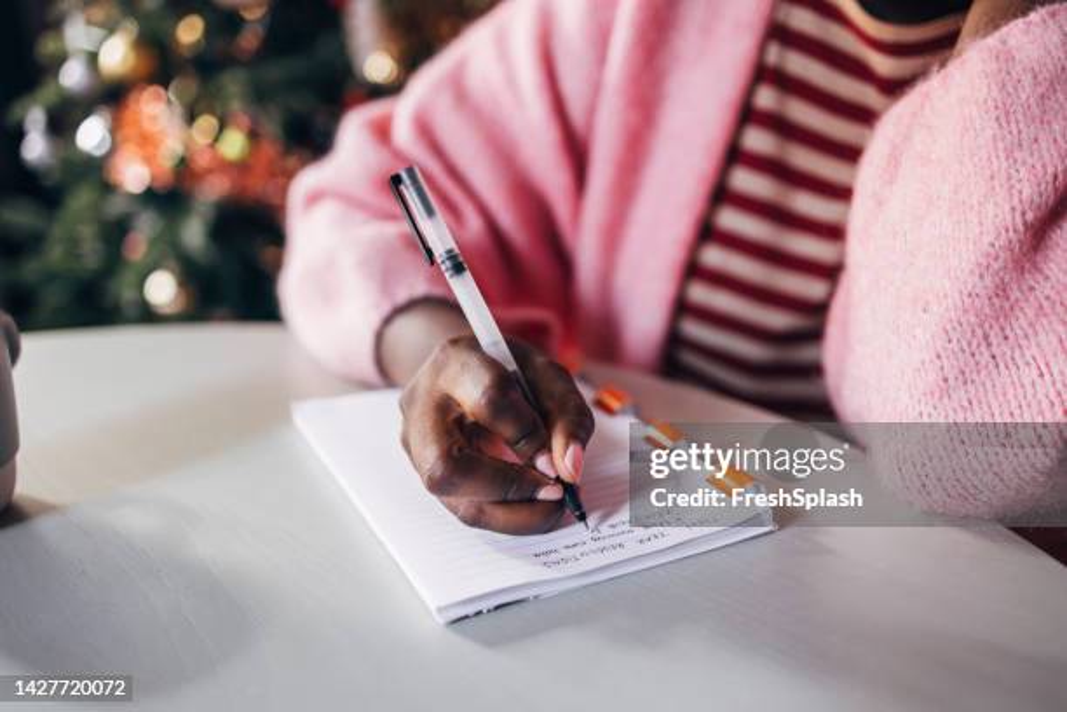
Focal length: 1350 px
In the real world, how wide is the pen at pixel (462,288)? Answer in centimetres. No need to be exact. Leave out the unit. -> 1
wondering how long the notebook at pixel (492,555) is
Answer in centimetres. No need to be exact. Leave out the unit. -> 17
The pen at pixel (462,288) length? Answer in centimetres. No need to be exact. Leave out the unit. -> 15
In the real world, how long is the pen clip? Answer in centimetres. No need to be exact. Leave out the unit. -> 4
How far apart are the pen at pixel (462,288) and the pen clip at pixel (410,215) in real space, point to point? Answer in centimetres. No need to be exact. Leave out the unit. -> 4
